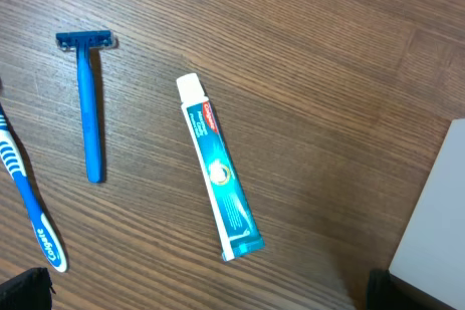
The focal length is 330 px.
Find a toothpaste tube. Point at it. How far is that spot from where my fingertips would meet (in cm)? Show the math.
Where the fingertips would meet: at (206, 284), depth ≈ 9.5 cm
Toothpaste tube: at (241, 239), depth ≈ 25.4 cm
Ahead = object depth − fingertip depth = 25.4 − 9.5 = 15.9 cm
Right of the fingertips ≈ 2.6 cm
Down from the fingertips ≈ 2.0 cm
Total distance = √(ahead² + right² + down²) = √(15.9² + 2.6² + 2.0²) = 16.2 cm
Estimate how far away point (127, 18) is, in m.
0.248
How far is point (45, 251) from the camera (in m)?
0.247
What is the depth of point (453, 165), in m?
0.242
